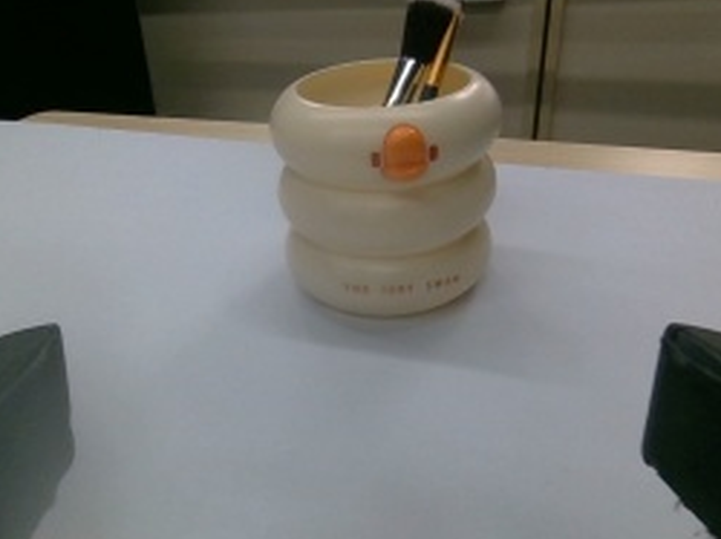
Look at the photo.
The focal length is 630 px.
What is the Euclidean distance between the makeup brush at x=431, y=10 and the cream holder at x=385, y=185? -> 9.5 centimetres
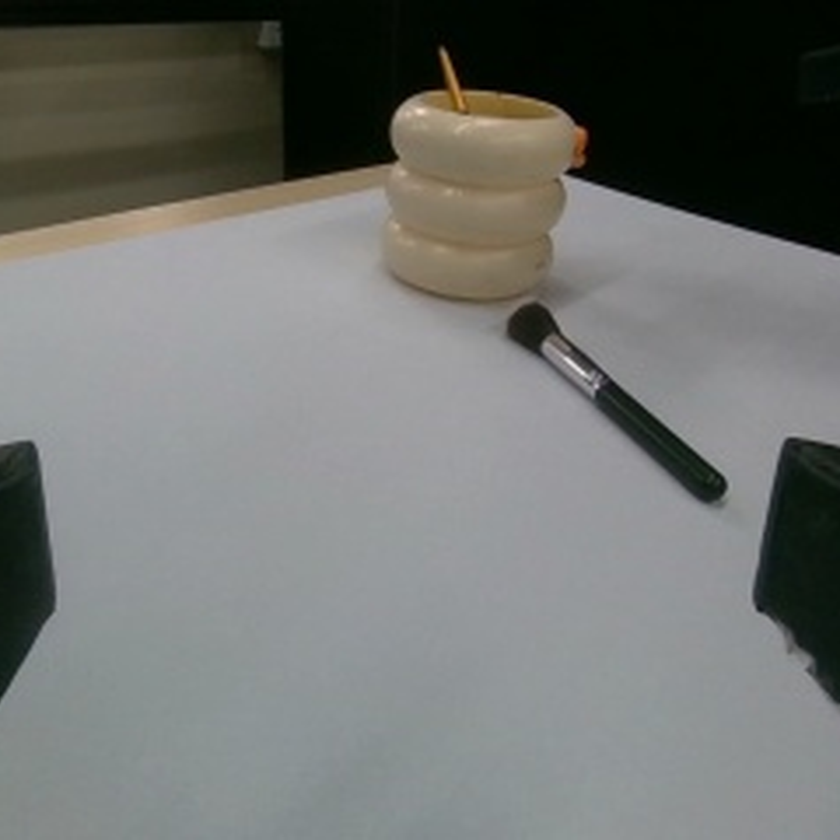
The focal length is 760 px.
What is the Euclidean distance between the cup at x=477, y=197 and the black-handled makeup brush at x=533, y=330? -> 7.8 centimetres
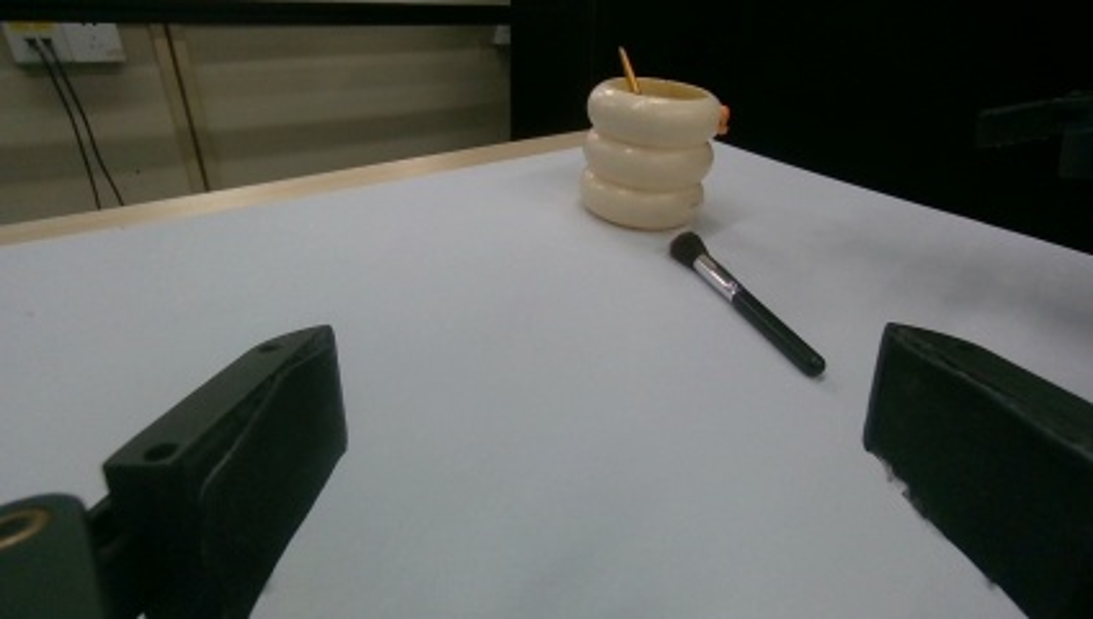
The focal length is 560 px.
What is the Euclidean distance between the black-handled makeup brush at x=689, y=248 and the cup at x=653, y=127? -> 8.9 centimetres
